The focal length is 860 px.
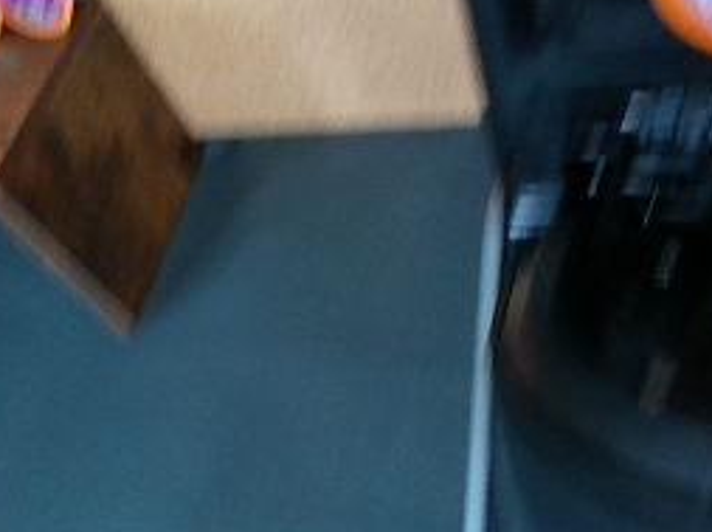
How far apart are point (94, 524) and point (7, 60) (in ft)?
0.926

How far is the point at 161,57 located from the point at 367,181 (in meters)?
0.164

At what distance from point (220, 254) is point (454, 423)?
208mm

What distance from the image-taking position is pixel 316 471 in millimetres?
455

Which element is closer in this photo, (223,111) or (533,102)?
(533,102)

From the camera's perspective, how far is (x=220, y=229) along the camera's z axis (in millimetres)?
594

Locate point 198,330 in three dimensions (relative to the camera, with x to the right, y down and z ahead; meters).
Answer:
(-0.100, 0.041, 0.543)

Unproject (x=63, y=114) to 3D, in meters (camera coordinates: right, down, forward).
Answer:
(-0.176, -0.091, 0.516)

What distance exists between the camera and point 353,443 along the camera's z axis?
0.461m

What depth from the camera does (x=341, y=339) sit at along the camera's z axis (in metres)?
0.503

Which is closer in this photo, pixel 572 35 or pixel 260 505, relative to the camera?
pixel 572 35

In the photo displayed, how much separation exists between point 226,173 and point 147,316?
0.126m

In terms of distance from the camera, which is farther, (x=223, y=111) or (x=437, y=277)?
(x=223, y=111)

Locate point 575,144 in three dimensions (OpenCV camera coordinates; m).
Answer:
(0.049, -0.027, 0.194)

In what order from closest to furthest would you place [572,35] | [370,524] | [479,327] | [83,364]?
1. [572,35]
2. [370,524]
3. [479,327]
4. [83,364]

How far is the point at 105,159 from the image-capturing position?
551mm

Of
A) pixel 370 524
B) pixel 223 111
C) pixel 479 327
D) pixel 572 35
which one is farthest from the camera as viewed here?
pixel 223 111

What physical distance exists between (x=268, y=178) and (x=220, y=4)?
4.97 inches

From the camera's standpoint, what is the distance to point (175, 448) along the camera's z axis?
1.609 ft

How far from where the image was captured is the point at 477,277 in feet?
1.664

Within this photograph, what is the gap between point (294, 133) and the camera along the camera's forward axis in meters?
0.626

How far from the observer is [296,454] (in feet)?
1.520
